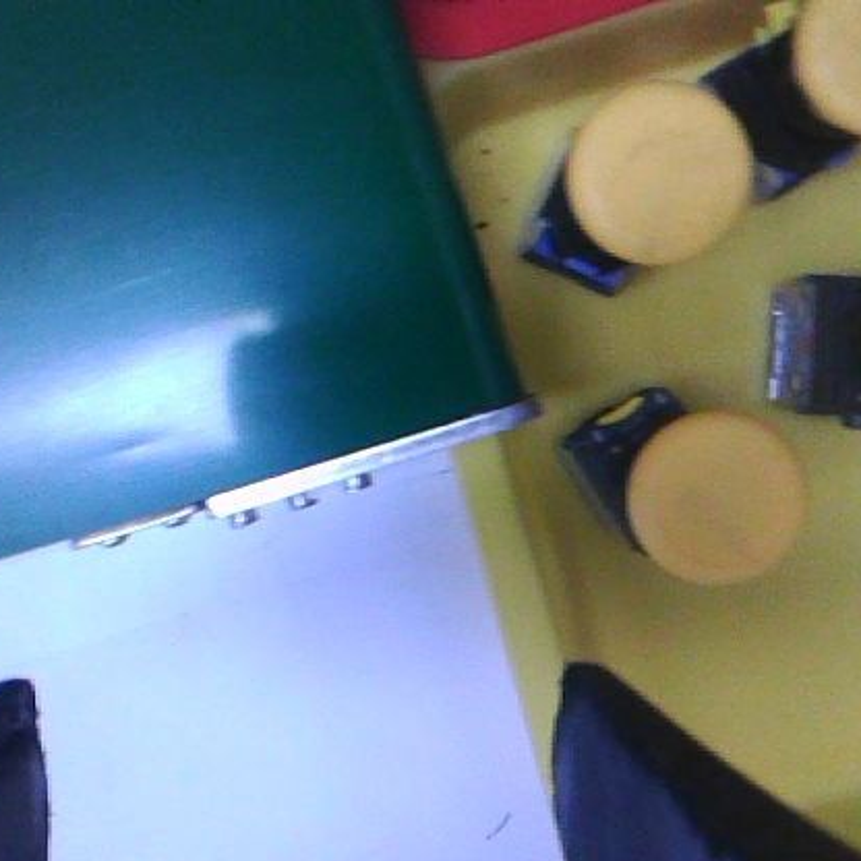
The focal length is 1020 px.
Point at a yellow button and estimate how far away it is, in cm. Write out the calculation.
Location: (661, 170)
Endpoints: (597, 110), (721, 235)
Apparent span = sqrt((721 - 597)^2 + (235 - 110)^2) = 176 px
Real span: about 3.8 cm
Depth = focal length * real span / apparent span = 1020 * 3.8 / 176 = 22.0 cm
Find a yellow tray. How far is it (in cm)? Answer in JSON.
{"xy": [818, 671], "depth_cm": 29.9}
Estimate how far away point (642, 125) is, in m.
0.216
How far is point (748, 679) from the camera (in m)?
0.300
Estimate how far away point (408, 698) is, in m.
0.303
